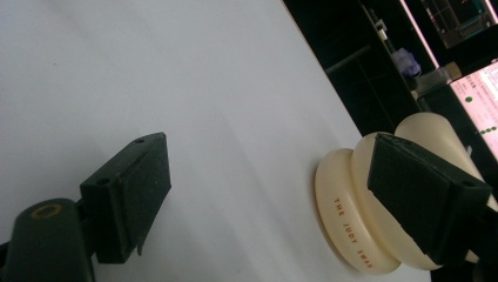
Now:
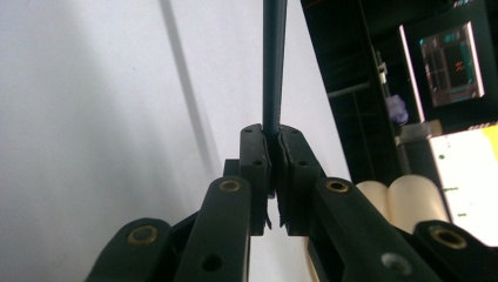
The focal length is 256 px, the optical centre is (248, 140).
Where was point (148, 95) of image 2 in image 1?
[79, 89]
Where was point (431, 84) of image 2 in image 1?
[437, 26]
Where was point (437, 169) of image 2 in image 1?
[467, 113]
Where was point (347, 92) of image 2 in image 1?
[349, 60]
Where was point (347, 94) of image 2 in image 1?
[350, 62]
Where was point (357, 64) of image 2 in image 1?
[353, 29]
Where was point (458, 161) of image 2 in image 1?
[489, 99]
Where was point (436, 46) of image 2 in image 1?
out of view
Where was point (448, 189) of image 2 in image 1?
[484, 131]
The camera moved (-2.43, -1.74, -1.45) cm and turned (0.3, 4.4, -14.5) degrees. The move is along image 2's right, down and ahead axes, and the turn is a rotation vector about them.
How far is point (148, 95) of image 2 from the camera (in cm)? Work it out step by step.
In image 1: (79, 89)
Lens distortion: small
Corrected for the turn = (79, 89) rotated by (-0.3, -4.4, 14.5) degrees = (69, 42)
Disparity in x = 69 - 148 = -79 px
Pixels from centre = 69 - 248 = -179 px
Depth = (focal length * move right - pixels from centre * move ahead) / disparity = (256 * (-2.43) - (-179) * (-1.45)) / (-79) = (-622.08 - 259.55) / (-79) = -881.63 / (-79) = 11.2 cm
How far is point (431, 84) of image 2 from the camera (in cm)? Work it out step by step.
In image 1: (437, 26)
Lens distortion: small
Corrected for the turn = (437, 26) rotated by (-0.3, -4.4, 14.5) degrees = (429, 79)
Disparity in y = 79 - 84 = -5 px, too small to triangulate
Estimated depth ~ 137.3 cm
